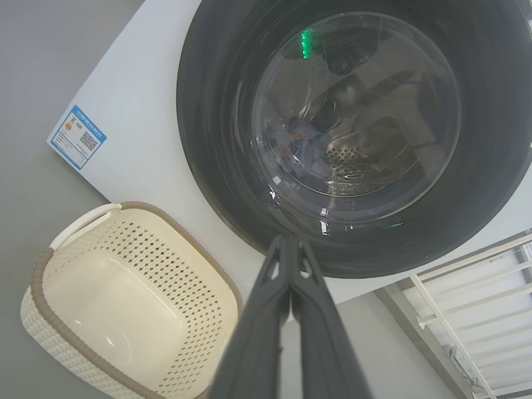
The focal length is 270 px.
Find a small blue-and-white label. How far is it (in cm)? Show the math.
Pixel: (79, 137)
Edges: (62, 124), (94, 153)
Size in pixels = √((94 − 62)² + (153 − 124)²) = 43 px
Real size ≈ 7.1 cm
Distance from the camera = focal length × real size ÷ size in pixels = 270 × 7.1 ÷ 43 = 44.6 cm
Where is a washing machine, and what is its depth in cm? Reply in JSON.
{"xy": [392, 129], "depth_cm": 38.5}
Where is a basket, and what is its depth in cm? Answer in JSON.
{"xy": [131, 302], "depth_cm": 46.6}
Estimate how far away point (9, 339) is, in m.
0.319
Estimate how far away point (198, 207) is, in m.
0.482
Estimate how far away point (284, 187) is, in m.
0.440
